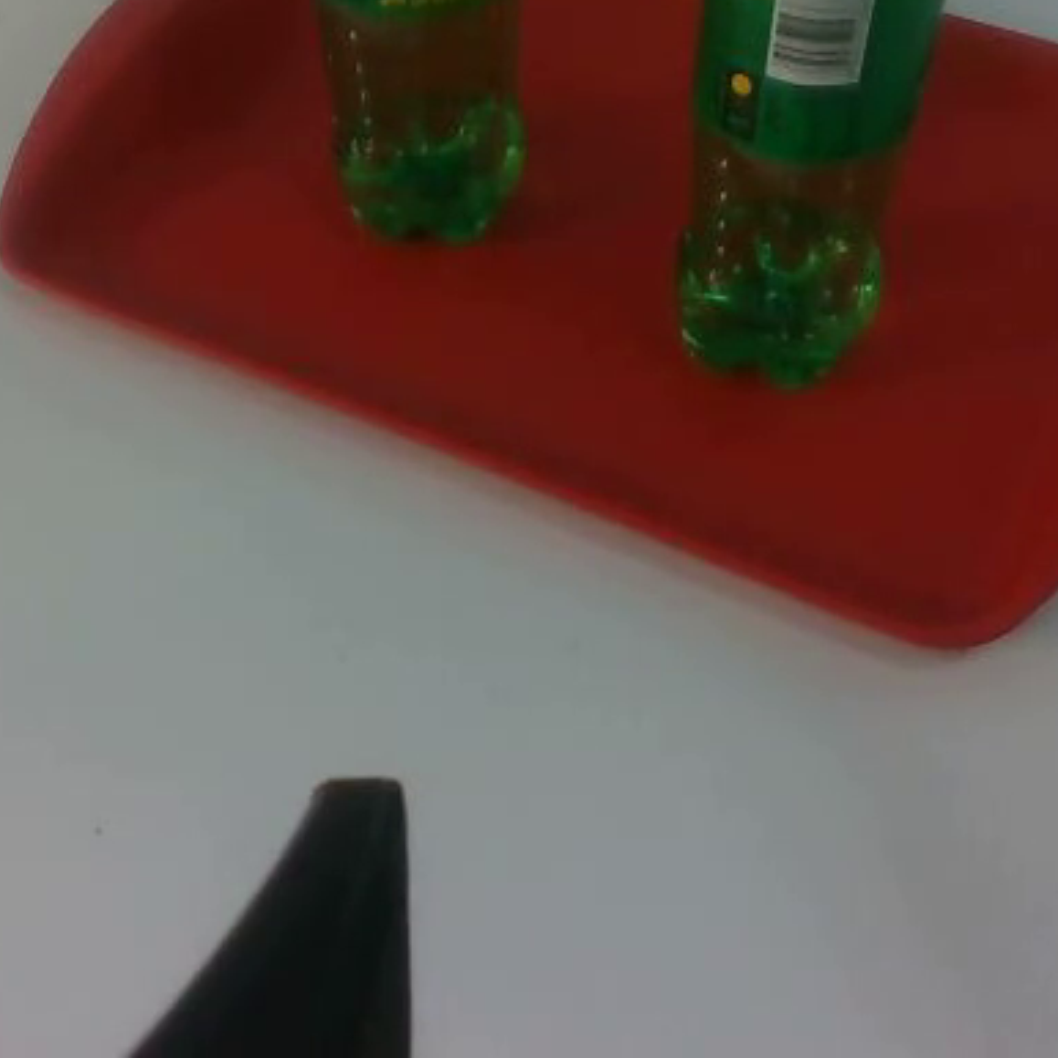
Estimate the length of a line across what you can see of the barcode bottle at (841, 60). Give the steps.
Actual size ≈ 5.6 cm
Edges: (701, 42), (924, 72)
Size in pixels = √((924 - 701)² + (72 - 42)²) = 225 px
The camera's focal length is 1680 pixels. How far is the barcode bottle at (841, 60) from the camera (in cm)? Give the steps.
Depth = focal length × actual size / size in pixels = 1680 × 5.6 / 225 = 41.8 cm
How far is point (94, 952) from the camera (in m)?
0.408
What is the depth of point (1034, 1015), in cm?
39.0
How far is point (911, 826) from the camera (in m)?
0.421
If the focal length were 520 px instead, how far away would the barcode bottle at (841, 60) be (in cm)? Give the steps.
Depth = focal length × actual size / size in pixels = 520 × 5.6 / 225 = 12.9 cm
